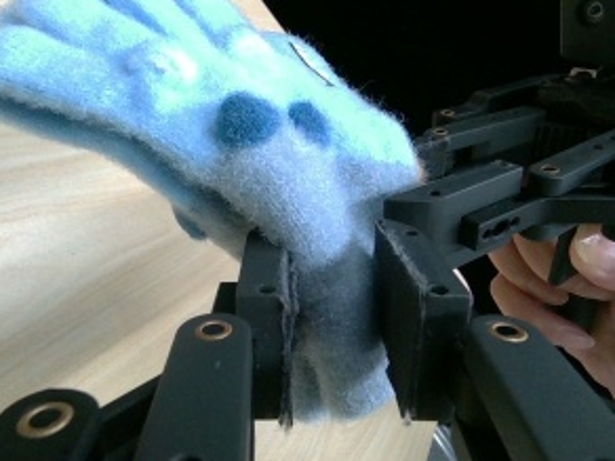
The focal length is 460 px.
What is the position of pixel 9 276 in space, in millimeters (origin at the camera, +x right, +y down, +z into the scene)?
(-124, 19, 186)

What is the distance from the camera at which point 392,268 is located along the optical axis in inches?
3.30

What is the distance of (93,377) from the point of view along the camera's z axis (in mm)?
190

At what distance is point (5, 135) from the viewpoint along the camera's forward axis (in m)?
0.216

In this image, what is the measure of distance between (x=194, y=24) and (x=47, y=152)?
0.169m

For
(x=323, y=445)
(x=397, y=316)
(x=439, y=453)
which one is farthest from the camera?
(x=439, y=453)

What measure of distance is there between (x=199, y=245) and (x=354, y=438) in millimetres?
151

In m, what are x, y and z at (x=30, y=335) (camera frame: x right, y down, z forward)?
(-0.112, 0.043, 0.181)

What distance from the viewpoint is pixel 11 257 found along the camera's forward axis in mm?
190

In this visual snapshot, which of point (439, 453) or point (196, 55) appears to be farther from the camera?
point (439, 453)

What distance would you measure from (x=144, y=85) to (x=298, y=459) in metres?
0.221

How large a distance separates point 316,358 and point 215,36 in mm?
71

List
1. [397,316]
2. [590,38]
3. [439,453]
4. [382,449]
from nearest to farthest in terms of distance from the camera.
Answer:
1. [397,316]
2. [590,38]
3. [382,449]
4. [439,453]

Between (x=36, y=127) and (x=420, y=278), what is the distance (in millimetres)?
76

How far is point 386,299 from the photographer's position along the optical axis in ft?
0.285

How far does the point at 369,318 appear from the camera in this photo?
9.1 cm

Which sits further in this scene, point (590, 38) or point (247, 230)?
point (590, 38)

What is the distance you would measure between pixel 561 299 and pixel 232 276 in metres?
0.173

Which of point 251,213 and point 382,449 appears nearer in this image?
point 251,213

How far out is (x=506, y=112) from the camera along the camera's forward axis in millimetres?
171

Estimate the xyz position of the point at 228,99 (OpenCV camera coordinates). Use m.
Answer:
(-0.015, -0.025, 0.088)

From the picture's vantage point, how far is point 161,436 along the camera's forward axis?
0.047 m

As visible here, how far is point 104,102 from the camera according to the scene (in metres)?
0.080
